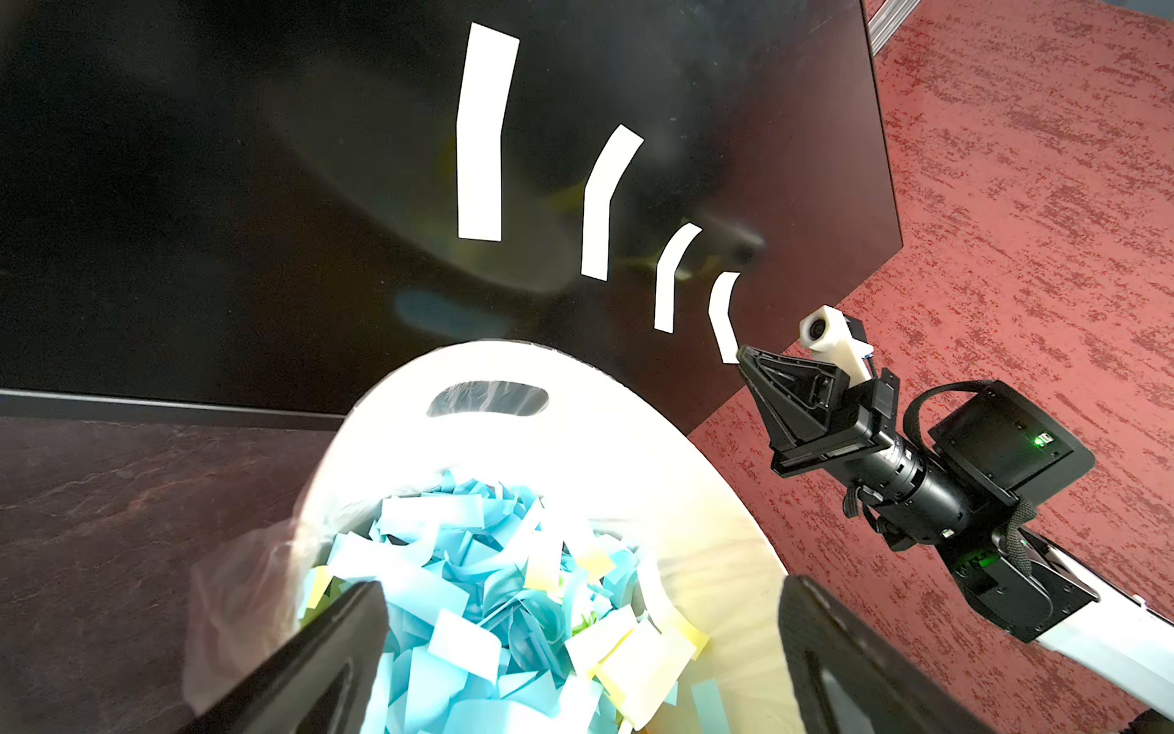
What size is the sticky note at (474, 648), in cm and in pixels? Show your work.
Actual size ≈ 3.2 cm
Edges: (434, 629), (498, 660)
Apparent size = sqrt((498 - 434)^2 + (660 - 629)^2) = 71 px
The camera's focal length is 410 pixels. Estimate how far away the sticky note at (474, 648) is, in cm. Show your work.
Depth = focal length * actual size / apparent size = 410 * 3.2 / 71 = 18.5 cm
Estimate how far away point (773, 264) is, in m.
0.366
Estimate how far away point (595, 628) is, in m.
0.229
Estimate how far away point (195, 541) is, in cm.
33.0
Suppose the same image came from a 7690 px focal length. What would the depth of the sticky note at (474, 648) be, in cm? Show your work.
Depth = focal length * actual size / apparent size = 7690 * 3.2 / 71 = 346.6 cm
